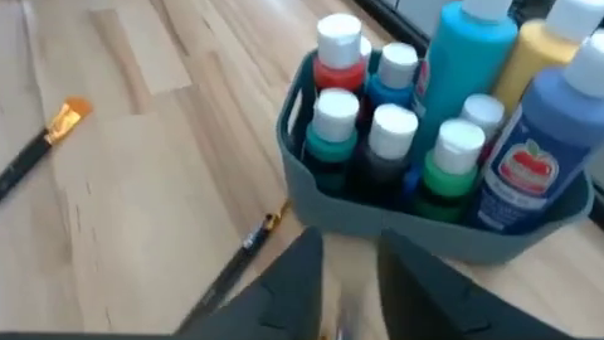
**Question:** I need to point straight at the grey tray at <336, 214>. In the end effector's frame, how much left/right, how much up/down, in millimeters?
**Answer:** 2 millimeters to the right / 50 millimeters down

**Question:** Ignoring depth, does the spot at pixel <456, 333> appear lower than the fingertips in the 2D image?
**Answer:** yes

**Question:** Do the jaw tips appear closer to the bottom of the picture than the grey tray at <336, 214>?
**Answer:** yes

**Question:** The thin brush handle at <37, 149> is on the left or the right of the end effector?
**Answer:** left

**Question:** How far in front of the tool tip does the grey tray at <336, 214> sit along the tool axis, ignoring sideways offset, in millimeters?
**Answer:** 162 millimeters

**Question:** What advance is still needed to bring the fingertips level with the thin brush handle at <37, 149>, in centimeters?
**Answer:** 22.9 centimeters

